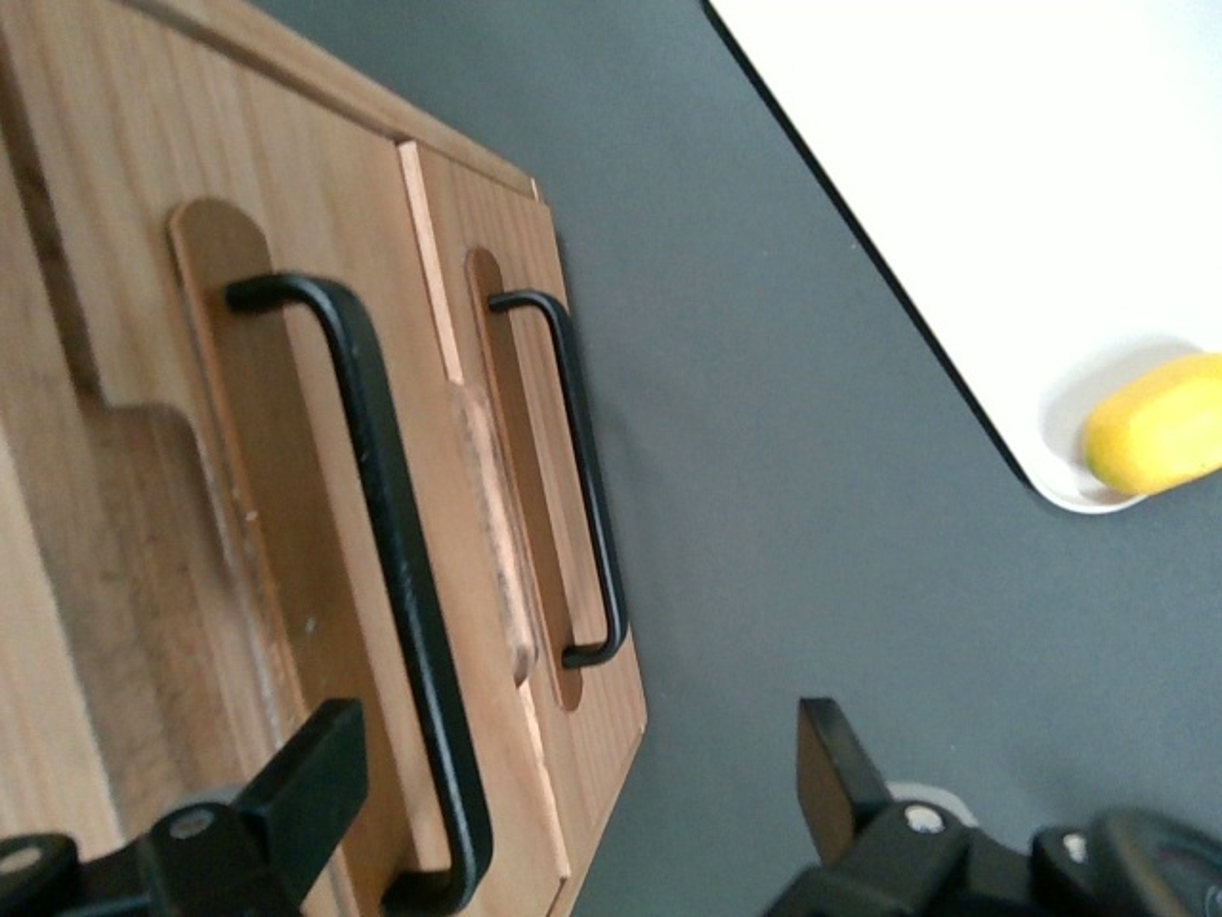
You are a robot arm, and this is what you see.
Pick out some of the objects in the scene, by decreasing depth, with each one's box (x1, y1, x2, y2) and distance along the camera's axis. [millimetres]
yellow lemon: [1083, 353, 1222, 495], 336 mm
wooden cabinet: [0, 0, 645, 915], 156 mm

